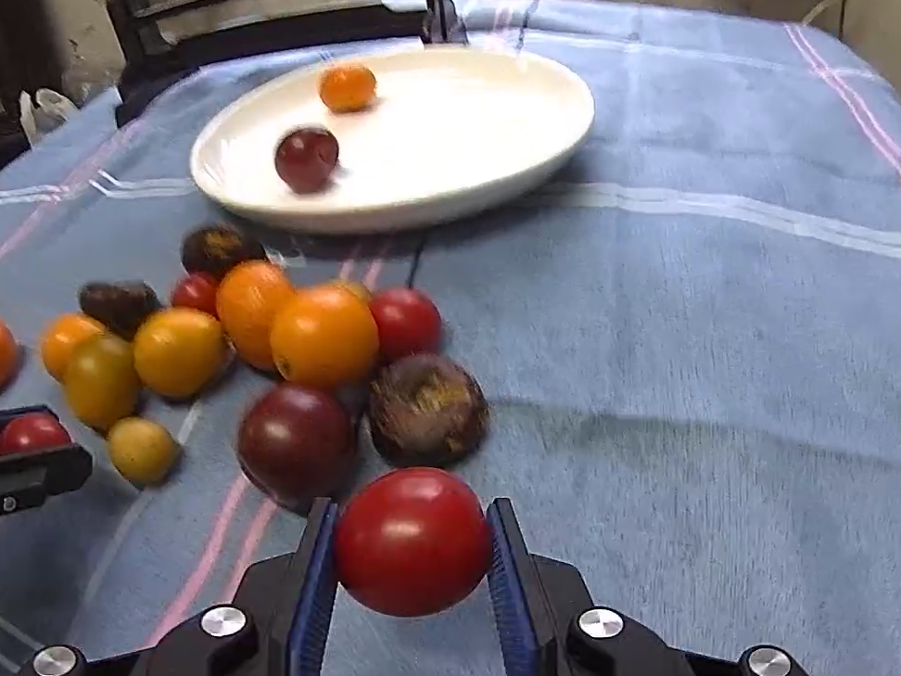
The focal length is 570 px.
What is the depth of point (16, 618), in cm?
16.8
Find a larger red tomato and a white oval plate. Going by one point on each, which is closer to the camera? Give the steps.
Larger red tomato: pixel (412, 542), depth ≈ 10.2 cm
White oval plate: pixel (504, 130), depth ≈ 34.4 cm
Compare the depths: 10.2 < 34.4
Closer to the camera: larger red tomato
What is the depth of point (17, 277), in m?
0.33
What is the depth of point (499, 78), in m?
0.38
